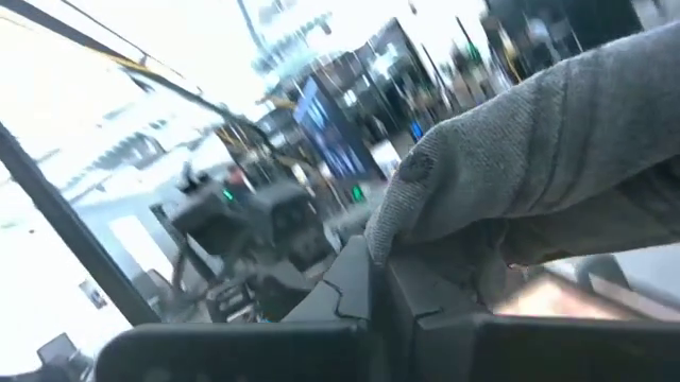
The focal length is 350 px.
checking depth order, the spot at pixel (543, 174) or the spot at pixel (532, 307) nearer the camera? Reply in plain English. The spot at pixel (543, 174).
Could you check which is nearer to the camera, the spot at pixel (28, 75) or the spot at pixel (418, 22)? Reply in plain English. That would be the spot at pixel (28, 75).
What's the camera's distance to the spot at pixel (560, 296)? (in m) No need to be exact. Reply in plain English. Close to 0.7 m.
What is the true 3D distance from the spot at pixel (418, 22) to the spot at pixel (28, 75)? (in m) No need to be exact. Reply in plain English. The distance is about 4.4 m.
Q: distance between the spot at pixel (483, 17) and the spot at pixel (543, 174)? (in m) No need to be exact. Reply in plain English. That's roughly 5.1 m.
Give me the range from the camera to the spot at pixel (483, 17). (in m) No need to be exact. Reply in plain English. Around 4.3 m.
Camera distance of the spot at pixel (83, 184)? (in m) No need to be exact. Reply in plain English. It's about 4.5 m away.
